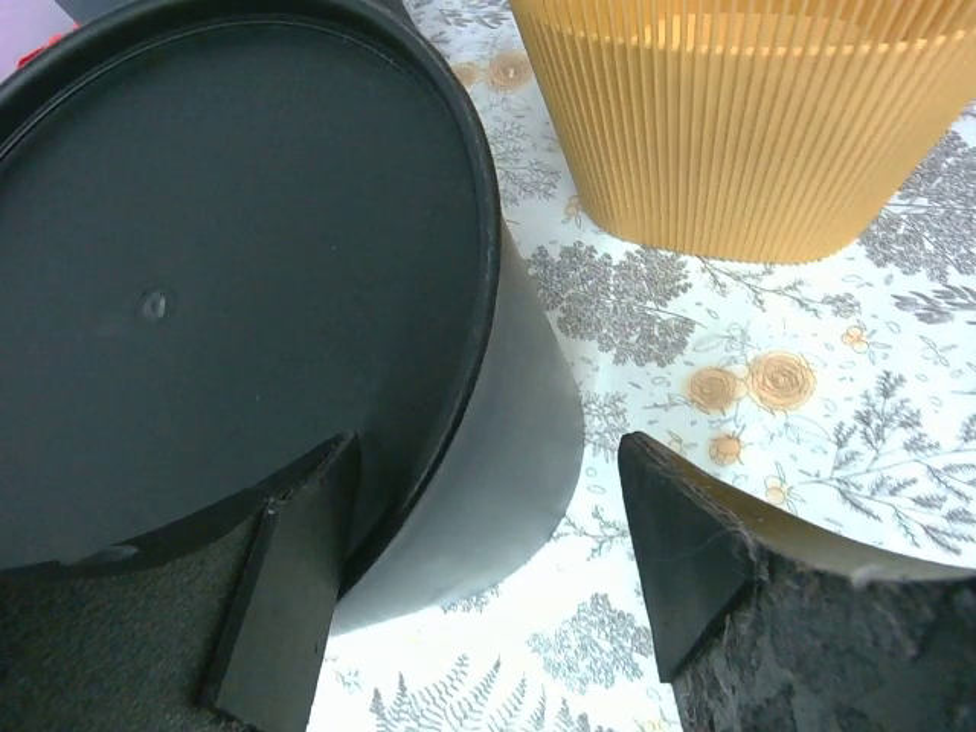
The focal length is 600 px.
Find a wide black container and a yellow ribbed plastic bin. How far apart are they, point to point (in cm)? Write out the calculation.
Wide black container: pixel (285, 380), depth ≈ 17.0 cm
Yellow ribbed plastic bin: pixel (748, 130), depth ≈ 25.7 cm
Difference in the image plane ≈ 20.1 cm
Depth difference = 25.7 - 17.0 = 8.7 cm
Distance = sqrt(difference in the image plane^2 + depth difference^2) = sqrt(20.1^2 + 8.7^2) = 21.9 cm
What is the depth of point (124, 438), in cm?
17.9
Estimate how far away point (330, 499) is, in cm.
12.2
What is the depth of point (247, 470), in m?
0.17
